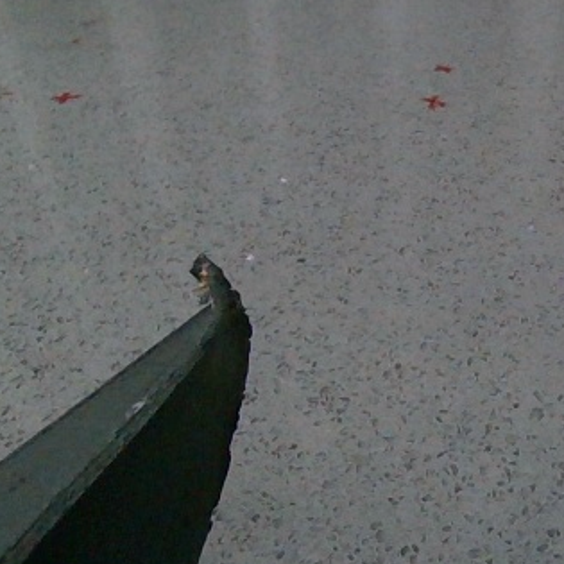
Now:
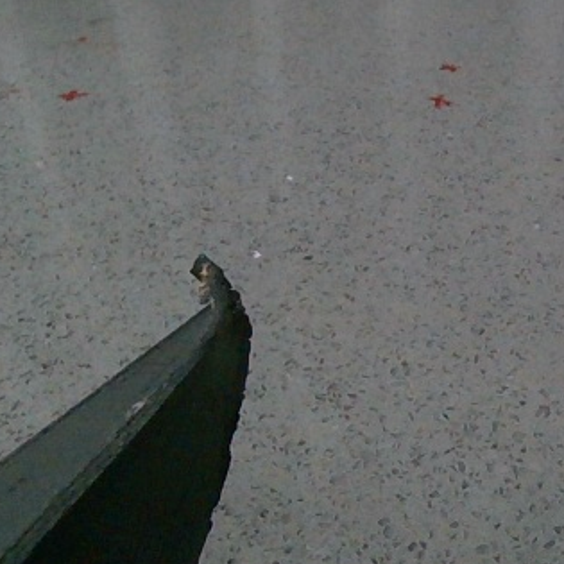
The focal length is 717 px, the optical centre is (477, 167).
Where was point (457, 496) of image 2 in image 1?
[450, 500]
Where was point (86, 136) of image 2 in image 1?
[79, 139]
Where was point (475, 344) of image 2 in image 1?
[468, 346]
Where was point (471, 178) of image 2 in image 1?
[465, 179]
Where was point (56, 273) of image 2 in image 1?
[48, 276]
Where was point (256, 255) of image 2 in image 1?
[249, 257]
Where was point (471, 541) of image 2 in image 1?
[464, 545]
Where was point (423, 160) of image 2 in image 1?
[417, 161]
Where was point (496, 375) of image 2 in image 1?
[490, 377]
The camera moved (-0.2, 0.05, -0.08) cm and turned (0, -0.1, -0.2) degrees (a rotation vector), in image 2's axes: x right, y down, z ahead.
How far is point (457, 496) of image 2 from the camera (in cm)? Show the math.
Match in image 1: (450, 500)
Lens distortion: small
Without the rotation = (450, 500) rotated by (0, 0.1, 0.2) degrees = (450, 500)
Shift in x = 450 − 457 = -7 px, too small to triangulate
Depth by eye ≈ 20.6 cm
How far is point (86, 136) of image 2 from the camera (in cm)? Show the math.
Match in image 1: (79, 139)
Lens distortion: small
Without the rotation = (79, 139) rotated by (0, 0.1, 0.2) degrees = (81, 138)
Shift in x = 81 − 86 = -5 px, too small to triangulate
Depth by eye ≈ 37.1 cm
